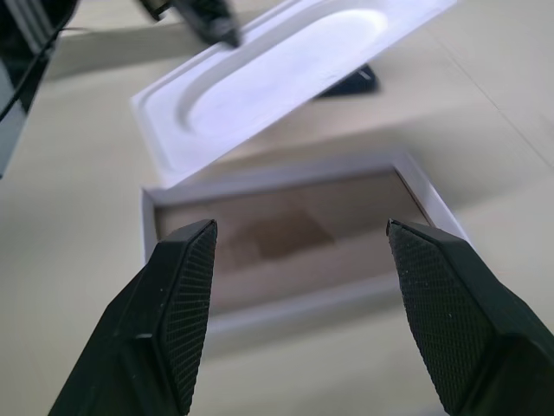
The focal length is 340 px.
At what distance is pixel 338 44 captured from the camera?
193mm

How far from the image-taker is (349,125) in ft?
0.95

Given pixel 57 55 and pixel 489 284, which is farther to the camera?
pixel 57 55

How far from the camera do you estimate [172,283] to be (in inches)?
2.59

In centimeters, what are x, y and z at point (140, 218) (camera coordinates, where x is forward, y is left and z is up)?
(21.8, 8.4, -0.7)

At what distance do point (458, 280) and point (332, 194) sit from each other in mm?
176

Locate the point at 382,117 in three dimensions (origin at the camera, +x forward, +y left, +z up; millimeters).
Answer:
(301, -97, 80)

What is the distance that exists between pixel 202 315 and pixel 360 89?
0.29 m

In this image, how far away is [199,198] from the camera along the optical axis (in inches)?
9.25

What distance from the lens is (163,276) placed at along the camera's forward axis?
6.7cm

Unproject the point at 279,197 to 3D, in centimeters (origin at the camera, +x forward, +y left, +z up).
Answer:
(23.8, -0.5, 0.7)

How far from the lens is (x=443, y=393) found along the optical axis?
0.07 meters

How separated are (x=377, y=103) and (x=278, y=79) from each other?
15.4 cm

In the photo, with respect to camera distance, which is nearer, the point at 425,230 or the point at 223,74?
the point at 425,230

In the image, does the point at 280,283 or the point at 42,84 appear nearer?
the point at 280,283

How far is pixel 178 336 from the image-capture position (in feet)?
0.21

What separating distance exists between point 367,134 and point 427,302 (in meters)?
0.23

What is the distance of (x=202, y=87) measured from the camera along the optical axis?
0.20 meters

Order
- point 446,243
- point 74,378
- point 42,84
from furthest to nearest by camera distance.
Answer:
point 42,84, point 446,243, point 74,378

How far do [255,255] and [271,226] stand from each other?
0.02 meters

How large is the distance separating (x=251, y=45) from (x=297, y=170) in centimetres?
8.9

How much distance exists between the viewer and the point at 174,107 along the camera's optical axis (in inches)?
7.76

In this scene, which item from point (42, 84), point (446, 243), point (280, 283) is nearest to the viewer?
point (446, 243)
